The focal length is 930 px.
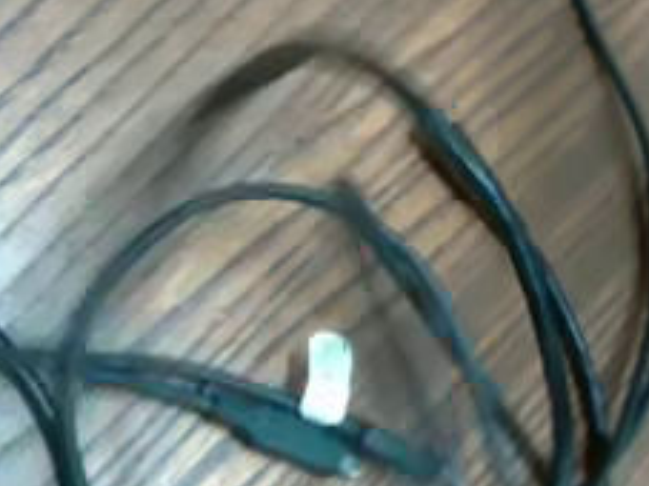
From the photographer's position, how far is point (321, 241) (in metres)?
0.23

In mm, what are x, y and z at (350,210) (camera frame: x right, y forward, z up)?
(6, 242, 8)

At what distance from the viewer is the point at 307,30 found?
251 mm

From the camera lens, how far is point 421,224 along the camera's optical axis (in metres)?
0.25

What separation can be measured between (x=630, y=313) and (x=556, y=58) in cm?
7.9

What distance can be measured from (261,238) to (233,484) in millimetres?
60

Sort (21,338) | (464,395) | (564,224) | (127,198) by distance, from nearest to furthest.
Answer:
(21,338)
(127,198)
(464,395)
(564,224)

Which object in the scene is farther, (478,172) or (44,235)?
(478,172)

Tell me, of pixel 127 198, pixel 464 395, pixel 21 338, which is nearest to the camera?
pixel 21 338

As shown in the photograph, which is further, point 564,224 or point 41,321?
point 564,224

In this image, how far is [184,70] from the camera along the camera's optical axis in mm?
231

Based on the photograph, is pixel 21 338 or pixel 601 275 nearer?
pixel 21 338

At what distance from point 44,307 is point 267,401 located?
0.180ft

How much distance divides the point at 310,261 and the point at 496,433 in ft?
0.22

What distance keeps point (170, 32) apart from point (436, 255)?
88 mm

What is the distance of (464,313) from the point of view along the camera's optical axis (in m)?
0.25

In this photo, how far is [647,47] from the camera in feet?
1.02

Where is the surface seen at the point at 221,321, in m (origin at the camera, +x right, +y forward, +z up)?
(-0.024, 0.217, -0.019)

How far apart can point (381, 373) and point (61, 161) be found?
92 mm

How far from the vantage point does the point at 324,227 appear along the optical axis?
0.24m

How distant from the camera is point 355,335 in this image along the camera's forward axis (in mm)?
232

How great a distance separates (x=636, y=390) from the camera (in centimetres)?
26.8

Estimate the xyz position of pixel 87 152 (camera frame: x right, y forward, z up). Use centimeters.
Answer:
(-5.5, 21.4, 2.0)
